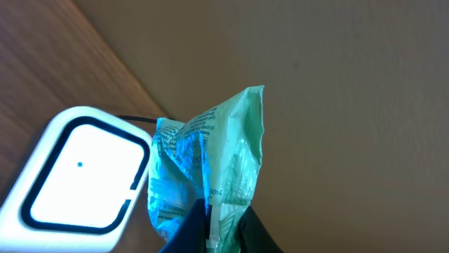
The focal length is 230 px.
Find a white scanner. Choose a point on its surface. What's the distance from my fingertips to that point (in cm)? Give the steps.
Where the fingertips would meet: pixel (221, 209), depth ≈ 9.5 cm
White scanner: pixel (80, 175), depth ≈ 17.1 cm
Forward = object depth - fingertip depth = 17.1 - 9.5 = 7.6 cm
Right of the fingertips ≈ -10.8 cm
Down from the fingertips ≈ 0.3 cm
Distance = sqrt(forward^2 + right^2 + down^2) = sqrt(7.6^2 + (-10.8)^2 + 0.3^2) = 13.2 cm
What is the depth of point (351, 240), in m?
0.396
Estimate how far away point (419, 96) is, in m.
0.201
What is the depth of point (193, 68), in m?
0.278
